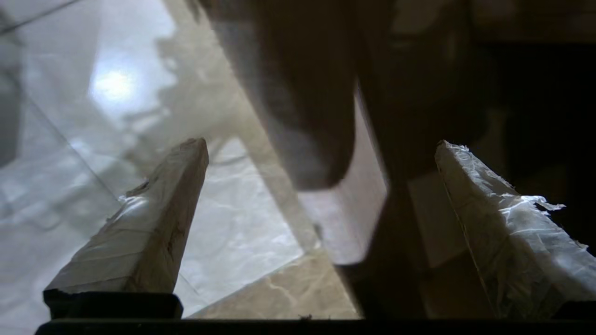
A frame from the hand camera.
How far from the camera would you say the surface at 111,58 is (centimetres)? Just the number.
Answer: 39.3
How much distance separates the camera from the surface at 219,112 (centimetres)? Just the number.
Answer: 44.9
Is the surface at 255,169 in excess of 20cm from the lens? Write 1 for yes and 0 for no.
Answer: 1
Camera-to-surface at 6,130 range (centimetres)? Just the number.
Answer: 39.7
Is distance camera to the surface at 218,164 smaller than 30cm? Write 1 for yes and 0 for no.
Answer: 0
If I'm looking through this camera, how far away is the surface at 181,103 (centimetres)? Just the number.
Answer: 43.2
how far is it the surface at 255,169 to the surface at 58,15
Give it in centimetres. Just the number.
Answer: 32.3
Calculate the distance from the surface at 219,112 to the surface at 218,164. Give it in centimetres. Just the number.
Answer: 8.4
